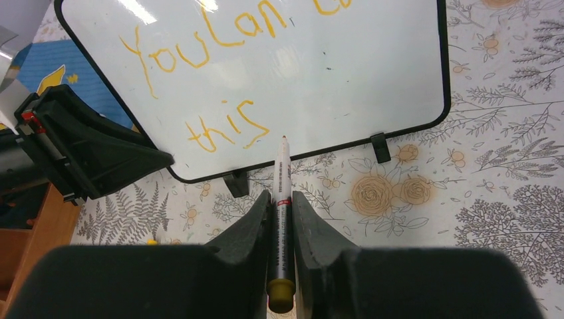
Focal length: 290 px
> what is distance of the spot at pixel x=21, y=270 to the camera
0.349 m.
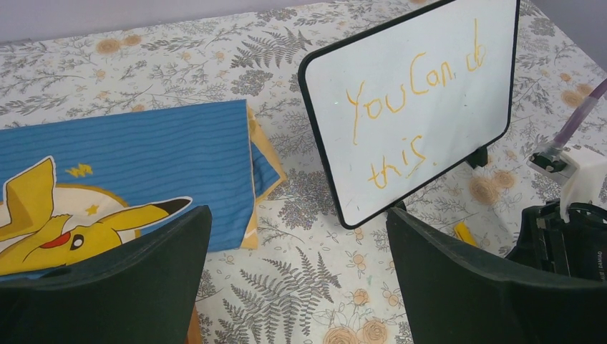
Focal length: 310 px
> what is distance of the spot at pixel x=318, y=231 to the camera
0.393 m.
